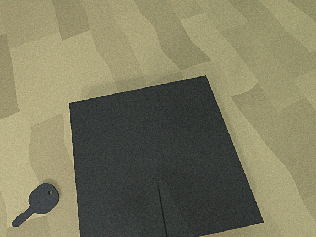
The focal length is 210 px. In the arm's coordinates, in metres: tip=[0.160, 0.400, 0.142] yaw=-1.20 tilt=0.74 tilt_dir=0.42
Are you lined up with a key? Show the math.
Key: at (39, 202)
Going straight down, the gripper lands at: (155, 194)
Offset right in the image ≈ -0.110 m
Offset up in the image ≈ -0.004 m
Image right, in the arm's axes = (cos(yaw), sin(yaw)) = (cos(-1.20), sin(-1.20)) = (0.362, -0.932)
Image up, in the arm's axes = (-sin(yaw), cos(yaw)) = (0.932, 0.362)
Move = offset right · image right + offset up · image up = -0.110 · (0.362, -0.932) + (-0.004) · (0.932, 0.362) = (-0.044, 0.101) m
Goal = tip + move = (0.160, 0.400) + (-0.044, 0.101) = (0.116, 0.501) m
Length of the move = √((-0.044)² + 0.101²) = 0.110 m
Lined up (within 0.02 m)? 0.110 ≥ 0.02, so no
